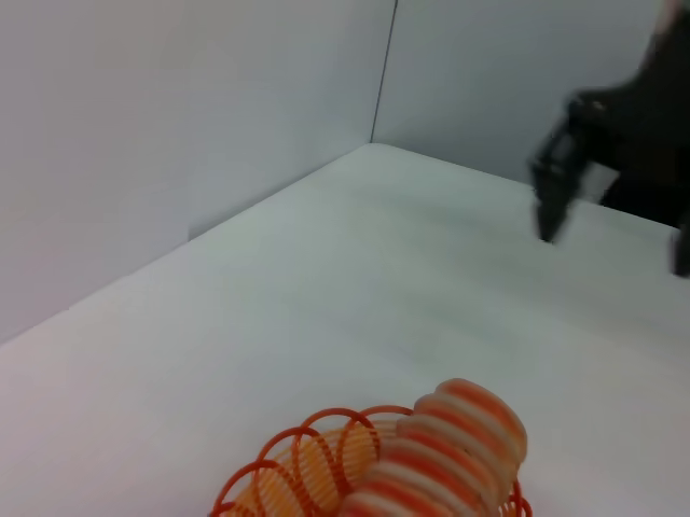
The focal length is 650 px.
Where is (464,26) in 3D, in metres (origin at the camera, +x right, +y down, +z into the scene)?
(0.149, -0.277, 0.777)

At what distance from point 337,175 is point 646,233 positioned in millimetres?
346

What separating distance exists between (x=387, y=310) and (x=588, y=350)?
156 mm

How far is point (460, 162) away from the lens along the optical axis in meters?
0.851

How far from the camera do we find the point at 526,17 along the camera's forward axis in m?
0.748

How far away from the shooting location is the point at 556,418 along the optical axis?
43.6 centimetres

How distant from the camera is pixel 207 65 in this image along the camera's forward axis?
20.15 inches

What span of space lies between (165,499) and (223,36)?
0.347 m

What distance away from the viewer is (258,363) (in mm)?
445

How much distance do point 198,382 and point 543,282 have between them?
33.2cm

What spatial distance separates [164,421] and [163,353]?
0.064 m

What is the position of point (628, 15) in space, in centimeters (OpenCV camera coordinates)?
(31.3, -26.6, 71.5)

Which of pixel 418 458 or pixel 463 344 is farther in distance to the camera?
pixel 463 344

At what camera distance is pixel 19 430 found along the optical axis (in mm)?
369

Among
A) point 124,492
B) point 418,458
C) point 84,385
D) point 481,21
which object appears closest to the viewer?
point 418,458

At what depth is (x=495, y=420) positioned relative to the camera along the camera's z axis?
31.0 cm

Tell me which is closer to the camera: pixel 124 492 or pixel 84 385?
pixel 124 492

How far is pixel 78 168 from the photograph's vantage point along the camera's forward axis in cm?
43.2

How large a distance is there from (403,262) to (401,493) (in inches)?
13.16

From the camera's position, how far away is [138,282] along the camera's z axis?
512mm

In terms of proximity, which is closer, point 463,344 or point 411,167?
point 463,344

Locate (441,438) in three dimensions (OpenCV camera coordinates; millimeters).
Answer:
(47, 81, 300)

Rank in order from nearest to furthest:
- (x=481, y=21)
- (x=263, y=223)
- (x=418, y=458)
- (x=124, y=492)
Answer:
(x=418, y=458) < (x=124, y=492) < (x=263, y=223) < (x=481, y=21)
